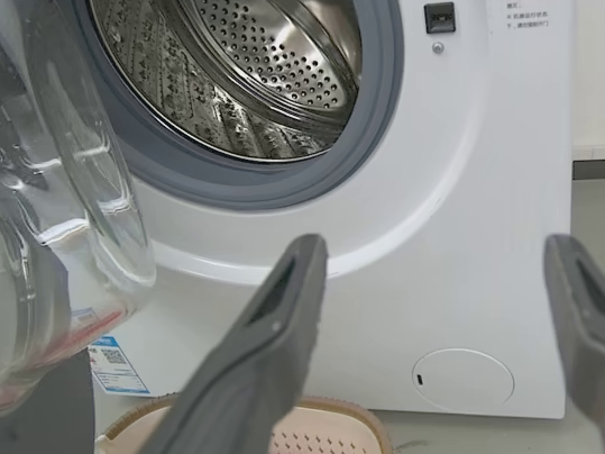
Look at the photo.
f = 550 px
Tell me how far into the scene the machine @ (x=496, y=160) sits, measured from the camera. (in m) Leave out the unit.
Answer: 0.432
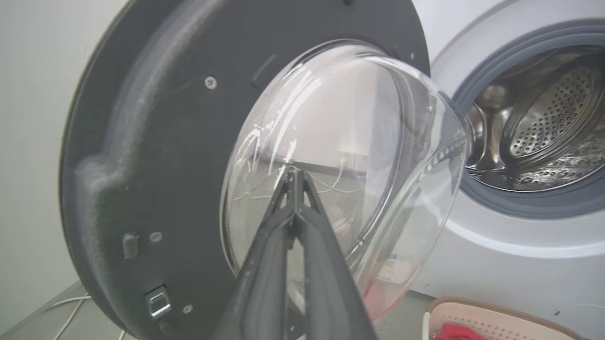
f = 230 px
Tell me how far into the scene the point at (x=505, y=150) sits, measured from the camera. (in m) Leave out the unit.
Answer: 0.715
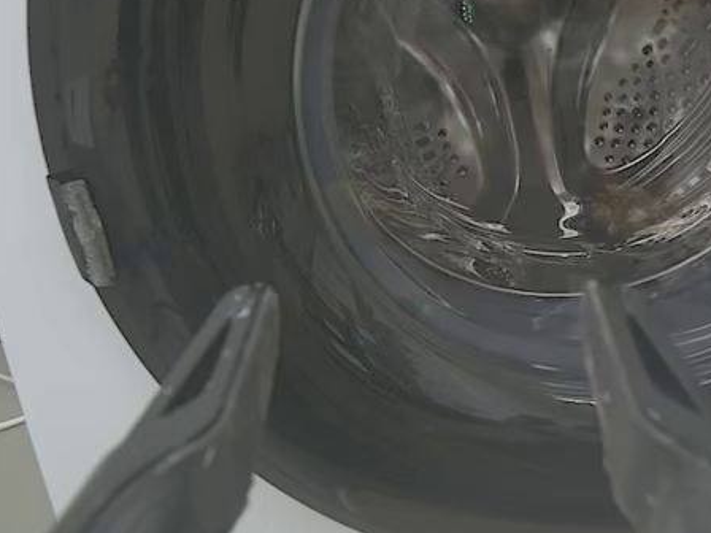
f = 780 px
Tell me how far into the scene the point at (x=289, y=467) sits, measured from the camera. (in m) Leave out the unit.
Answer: 0.380
